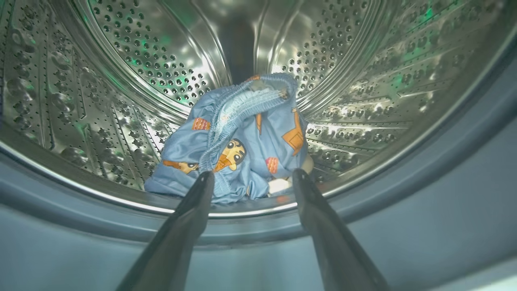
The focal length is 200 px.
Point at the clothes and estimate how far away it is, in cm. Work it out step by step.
Pixel: (238, 137)
Edges: (215, 89), (233, 202)
Size in pixels = sqrt((233 - 215)^2 + (202 - 89)^2) = 114 px
Actual size ≈ 11.3 cm
Distance from the camera = focal length * actual size / size in pixels = 200 * 11.3 / 114 = 19.8 cm
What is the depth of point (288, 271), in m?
0.129
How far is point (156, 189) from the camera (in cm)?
18.6
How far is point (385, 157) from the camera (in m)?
0.136
